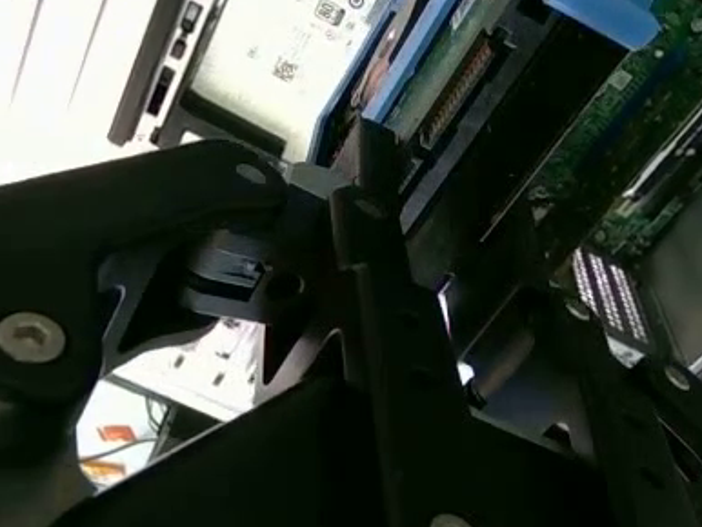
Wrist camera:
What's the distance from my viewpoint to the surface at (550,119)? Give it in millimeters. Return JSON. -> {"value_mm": 126}
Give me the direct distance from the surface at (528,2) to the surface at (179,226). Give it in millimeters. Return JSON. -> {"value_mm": 71}
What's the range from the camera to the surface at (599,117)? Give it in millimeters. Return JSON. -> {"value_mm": 475}
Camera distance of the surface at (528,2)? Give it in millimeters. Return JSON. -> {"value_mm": 121}
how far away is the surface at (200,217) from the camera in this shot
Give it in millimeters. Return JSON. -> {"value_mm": 97}
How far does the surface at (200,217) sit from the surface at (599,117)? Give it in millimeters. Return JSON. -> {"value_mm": 432}
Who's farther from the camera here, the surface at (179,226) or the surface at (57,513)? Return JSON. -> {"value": "surface at (179,226)"}
